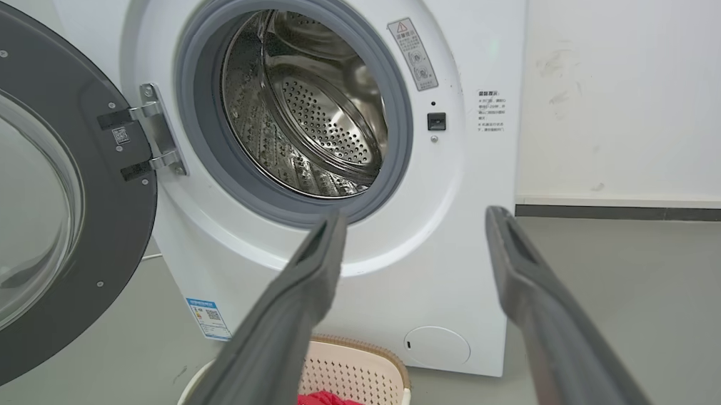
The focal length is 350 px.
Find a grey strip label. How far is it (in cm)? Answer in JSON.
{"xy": [403, 31], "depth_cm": 39.5}
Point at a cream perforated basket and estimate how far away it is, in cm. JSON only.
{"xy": [353, 368], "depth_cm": 57.6}
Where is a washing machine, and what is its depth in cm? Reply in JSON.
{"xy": [273, 85], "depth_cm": 81.8}
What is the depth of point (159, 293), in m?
0.94
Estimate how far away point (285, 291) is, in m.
0.08
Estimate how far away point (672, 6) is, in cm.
78.7
